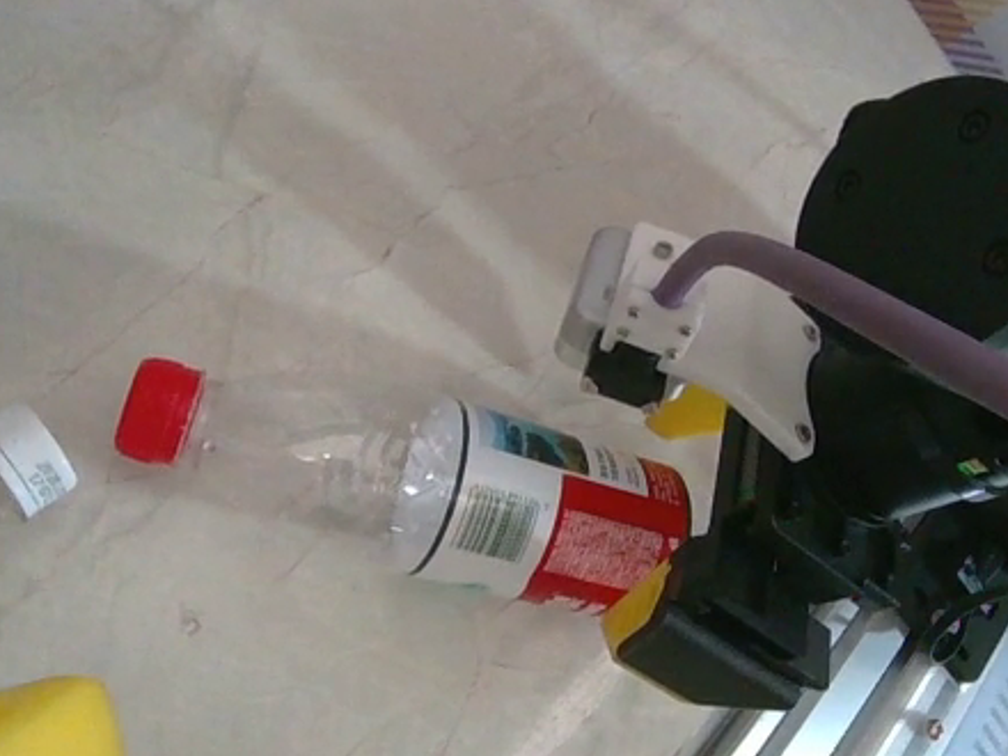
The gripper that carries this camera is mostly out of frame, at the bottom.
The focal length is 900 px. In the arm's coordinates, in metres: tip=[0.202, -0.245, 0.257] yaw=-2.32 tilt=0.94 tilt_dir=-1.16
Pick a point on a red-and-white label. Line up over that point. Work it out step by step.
Red-and-white label: pixel (539, 521)
Spot straight below the gripper: (211, 734)
Offset right in the image ≈ 0.085 m
Offset up in the image ≈ 0.066 m
Image right, in the arm's axes = (cos(yaw), sin(yaw)) = (cos(-2.32), sin(-2.32)) = (-0.681, -0.732)
Image up, in the arm's axes = (-sin(yaw), cos(yaw)) = (0.732, -0.681)
Move = offset right · image right + offset up · image up = 0.085 · (-0.681, -0.732) + 0.066 · (0.732, -0.681) = (-0.010, -0.107) m
New position = tip + move = (0.202, -0.245) + (-0.010, -0.107) = (0.192, -0.352) m
Distance to move = √((-0.010)² + (-0.107)²) = 0.107 m
Already lined up (within 0.02 m)? 0.107 ≥ 0.02, so no
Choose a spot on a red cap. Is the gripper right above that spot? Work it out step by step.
Red cap: pixel (163, 411)
Spot straight below the gripper: (211, 734)
Offset right in the image ≈ -0.032 m
Offset up in the image ≈ 0.090 m
Image right, in the arm's axes = (cos(yaw), sin(yaw)) = (cos(-2.32), sin(-2.32)) = (-0.681, -0.732)
Image up, in the arm's axes = (-sin(yaw), cos(yaw)) = (0.732, -0.681)
Move = offset right · image right + offset up · image up = -0.032 · (-0.681, -0.732) + 0.090 · (0.732, -0.681) = (0.088, -0.038) m
New position = tip + move = (0.202, -0.245) + (0.088, -0.038) = (0.290, -0.283) m
Distance to move = √(0.088² + (-0.038)²) = 0.096 m
Lined up (within 0.02 m)? 0.096 ≥ 0.02, so no
